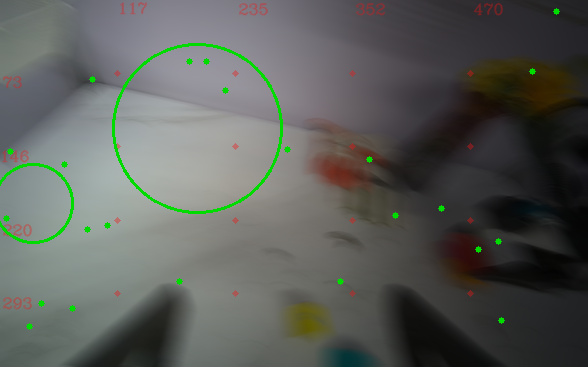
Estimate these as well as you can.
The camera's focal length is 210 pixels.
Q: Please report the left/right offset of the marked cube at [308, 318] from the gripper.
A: Right 26 mm
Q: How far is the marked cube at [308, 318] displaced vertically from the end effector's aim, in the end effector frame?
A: Down 160 mm
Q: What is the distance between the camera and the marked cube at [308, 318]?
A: About 246 mm
